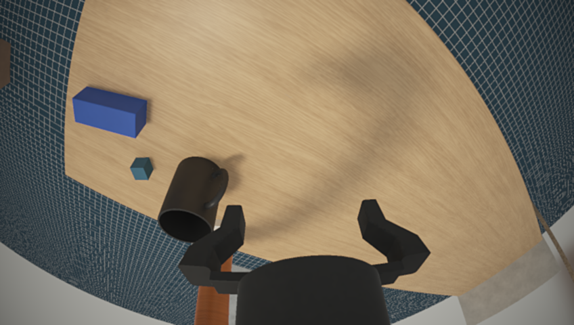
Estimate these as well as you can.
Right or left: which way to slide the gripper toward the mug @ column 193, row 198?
My answer: left.
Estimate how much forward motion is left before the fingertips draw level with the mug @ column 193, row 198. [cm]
13.2 centimeters ahead.
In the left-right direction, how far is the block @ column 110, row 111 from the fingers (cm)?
25.1 centimeters to the left, roughly.
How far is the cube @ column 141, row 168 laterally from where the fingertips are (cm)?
That's 24.7 centimeters to the left.
